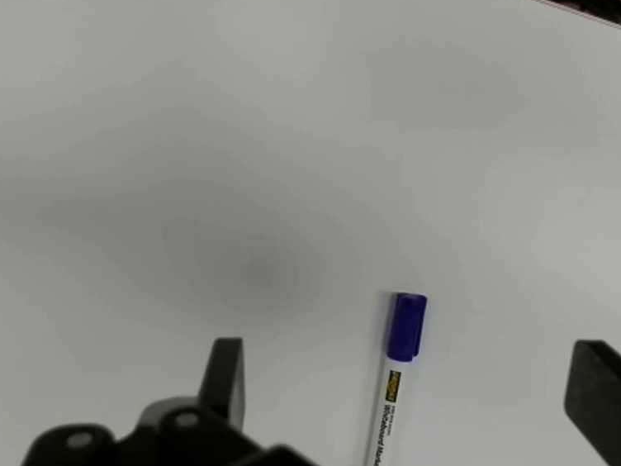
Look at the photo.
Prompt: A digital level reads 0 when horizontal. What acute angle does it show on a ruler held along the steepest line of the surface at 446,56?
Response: Around 0°

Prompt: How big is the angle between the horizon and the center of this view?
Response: Around 73°

